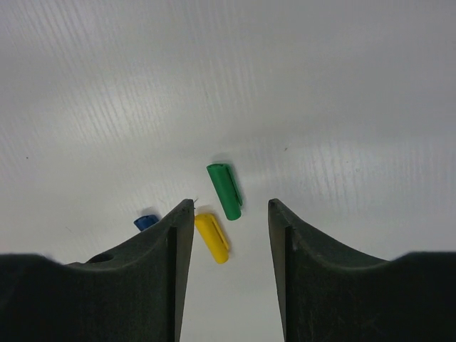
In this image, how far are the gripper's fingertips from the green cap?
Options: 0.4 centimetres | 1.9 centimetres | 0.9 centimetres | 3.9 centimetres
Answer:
3.9 centimetres
